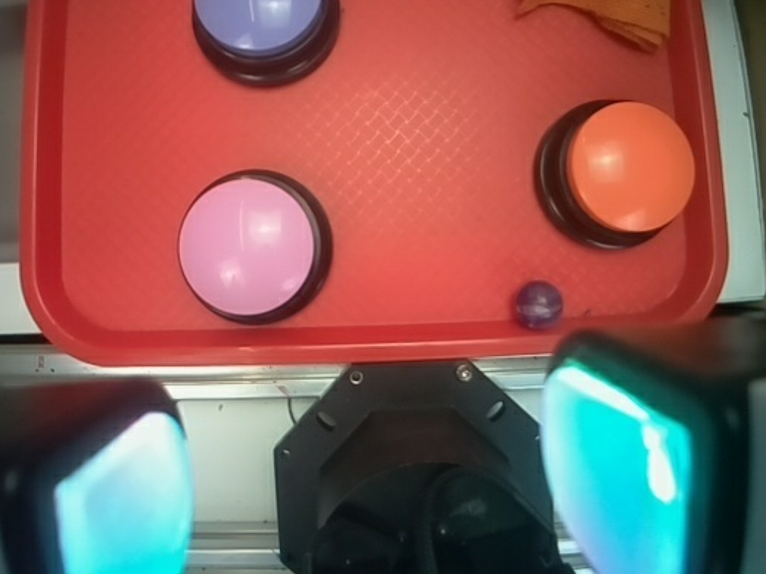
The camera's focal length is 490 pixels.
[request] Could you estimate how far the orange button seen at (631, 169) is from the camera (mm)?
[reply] 246 mm
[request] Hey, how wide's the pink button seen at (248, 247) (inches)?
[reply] 2.5 in
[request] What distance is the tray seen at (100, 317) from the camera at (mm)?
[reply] 272 mm
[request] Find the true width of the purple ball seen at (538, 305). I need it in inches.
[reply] 1.0 in
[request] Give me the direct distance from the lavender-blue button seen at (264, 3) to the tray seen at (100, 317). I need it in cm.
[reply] 19.6 cm
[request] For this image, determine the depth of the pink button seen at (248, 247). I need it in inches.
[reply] 9.1 in
